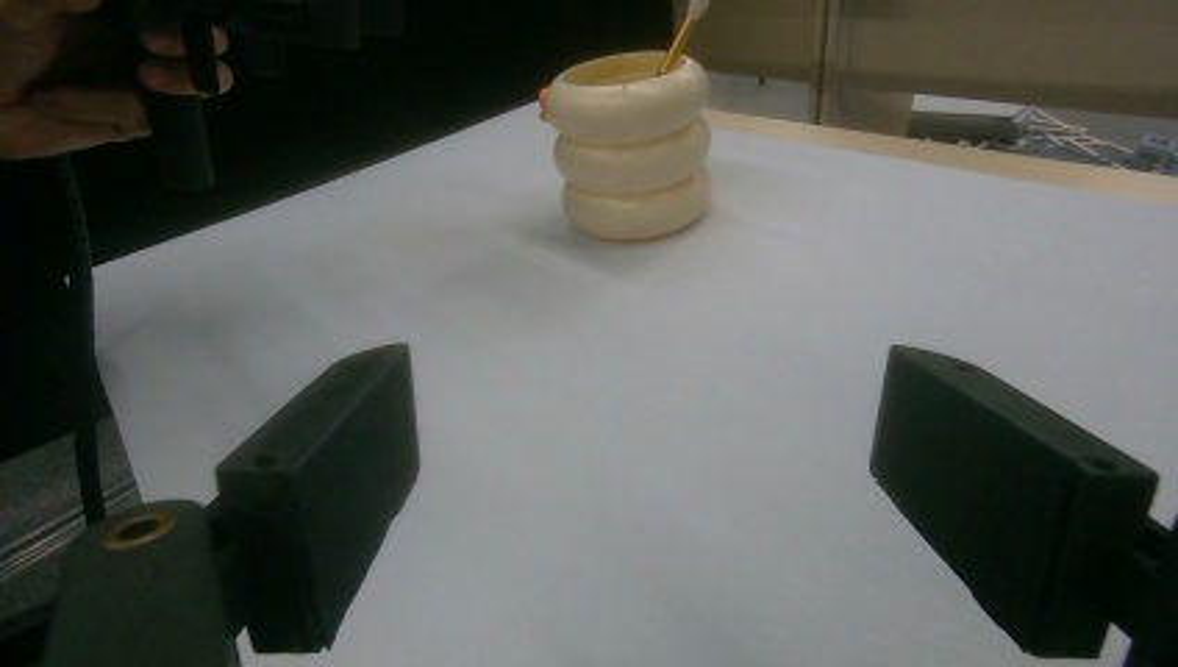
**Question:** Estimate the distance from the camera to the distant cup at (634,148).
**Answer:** roughly 36.1 cm

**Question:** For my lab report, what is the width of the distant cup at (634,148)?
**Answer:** roughly 9.7 cm

